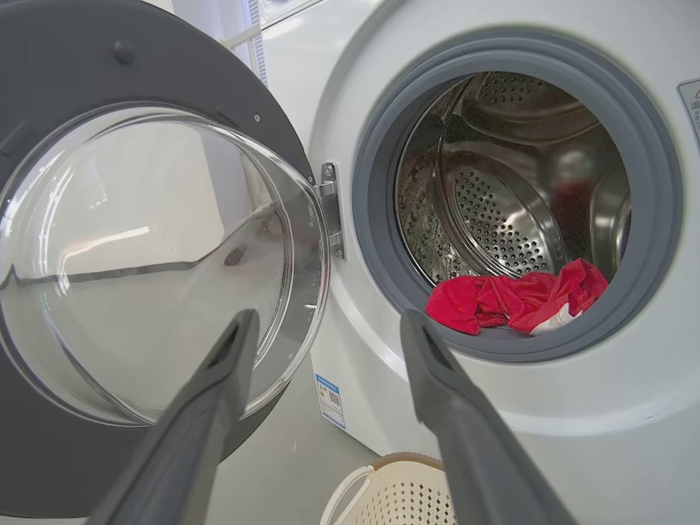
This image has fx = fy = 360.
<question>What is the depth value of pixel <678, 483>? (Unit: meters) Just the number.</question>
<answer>0.310</answer>
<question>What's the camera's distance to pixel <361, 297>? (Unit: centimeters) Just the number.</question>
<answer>53.8</answer>
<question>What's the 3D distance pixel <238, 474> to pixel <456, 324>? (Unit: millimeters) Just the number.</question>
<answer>482</answer>
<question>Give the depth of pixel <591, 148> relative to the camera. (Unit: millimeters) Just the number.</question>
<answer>569</answer>
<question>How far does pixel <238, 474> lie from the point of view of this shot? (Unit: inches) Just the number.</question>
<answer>24.5</answer>
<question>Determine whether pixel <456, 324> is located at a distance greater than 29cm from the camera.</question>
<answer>yes</answer>
